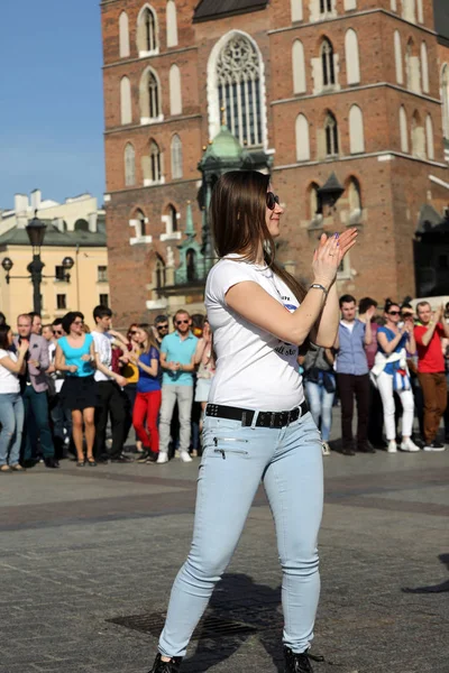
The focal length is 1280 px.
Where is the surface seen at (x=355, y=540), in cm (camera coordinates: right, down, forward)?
(82, 128, 807)

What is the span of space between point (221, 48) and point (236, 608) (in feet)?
164

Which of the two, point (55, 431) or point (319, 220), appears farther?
point (319, 220)

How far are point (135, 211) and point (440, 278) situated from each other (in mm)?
14252

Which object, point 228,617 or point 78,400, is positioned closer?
point 228,617

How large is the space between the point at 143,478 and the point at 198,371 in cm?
274

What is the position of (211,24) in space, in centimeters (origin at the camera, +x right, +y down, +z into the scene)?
(-55, -1323, 5416)

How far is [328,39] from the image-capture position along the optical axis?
50.8 metres

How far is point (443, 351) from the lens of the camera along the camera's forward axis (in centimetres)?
1662

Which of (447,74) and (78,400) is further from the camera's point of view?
(447,74)

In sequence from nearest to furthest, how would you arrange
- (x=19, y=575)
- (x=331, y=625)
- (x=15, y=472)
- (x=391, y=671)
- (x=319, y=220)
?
(x=391, y=671), (x=331, y=625), (x=19, y=575), (x=15, y=472), (x=319, y=220)

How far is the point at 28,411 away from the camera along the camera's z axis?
15555 millimetres

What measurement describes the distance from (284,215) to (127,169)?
851 cm

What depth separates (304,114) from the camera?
51.4m

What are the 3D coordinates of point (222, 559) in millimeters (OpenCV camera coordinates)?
(-6, 768, 4410)

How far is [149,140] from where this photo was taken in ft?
185

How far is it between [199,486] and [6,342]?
10871 mm

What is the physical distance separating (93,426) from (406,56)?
39.8 metres

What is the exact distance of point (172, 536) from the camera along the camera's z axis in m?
8.47

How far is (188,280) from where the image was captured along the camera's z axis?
2040 inches

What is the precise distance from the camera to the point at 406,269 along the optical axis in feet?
164

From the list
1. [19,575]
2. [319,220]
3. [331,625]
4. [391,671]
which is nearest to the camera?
[391,671]

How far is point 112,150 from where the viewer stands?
57500mm
